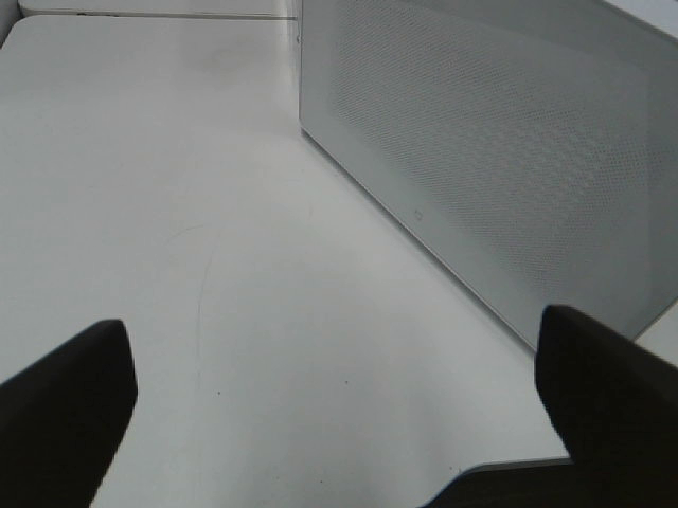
(1) Please report the distance between the lens and point (48, 87).
Solution: 23.5 inches
(2) What is the depth value of point (198, 203)?
Solution: 18.9 inches
(3) From the camera, how far is point (476, 461)?
Solution: 13.2 inches
(4) Depth check: which is nearer the camera, point (37, 158) or point (592, 52)?
Solution: Point (592, 52)
(5) For this image, determine the depth of point (68, 419).
Solution: 3.7 inches
